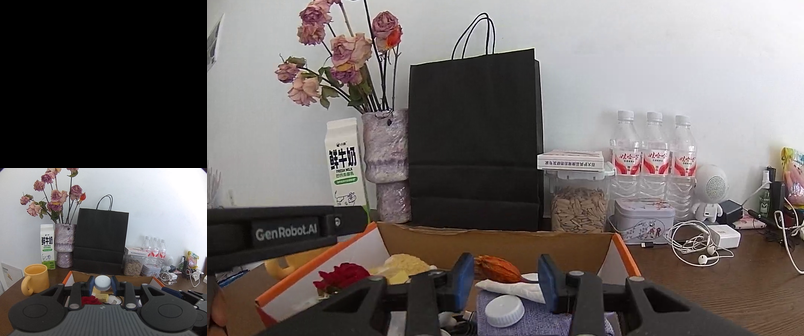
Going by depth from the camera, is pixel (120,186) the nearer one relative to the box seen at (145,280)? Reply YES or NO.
NO.
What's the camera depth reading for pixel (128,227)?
It's 55.9 cm away.
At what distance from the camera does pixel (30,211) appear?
Roughly 31.1 cm from the viewpoint.
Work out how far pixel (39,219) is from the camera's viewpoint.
About 53.6 cm.
